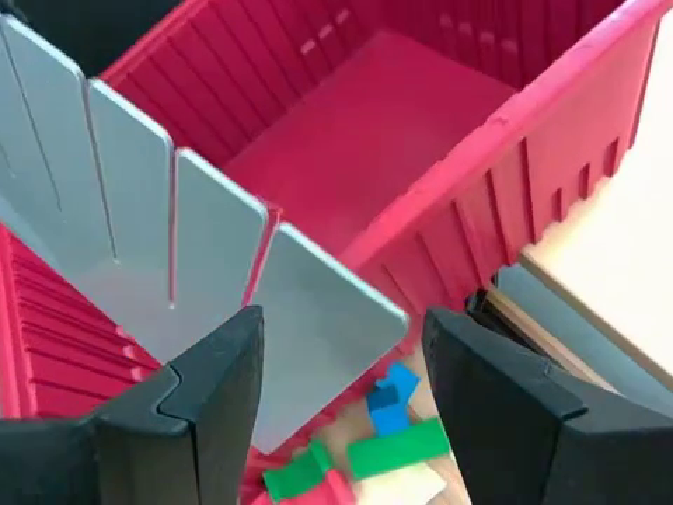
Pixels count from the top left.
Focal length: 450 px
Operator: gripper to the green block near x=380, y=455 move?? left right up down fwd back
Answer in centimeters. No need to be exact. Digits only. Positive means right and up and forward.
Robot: 5, -26, 22
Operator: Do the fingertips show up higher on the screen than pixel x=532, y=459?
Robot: yes
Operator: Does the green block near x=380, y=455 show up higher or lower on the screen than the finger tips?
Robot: lower
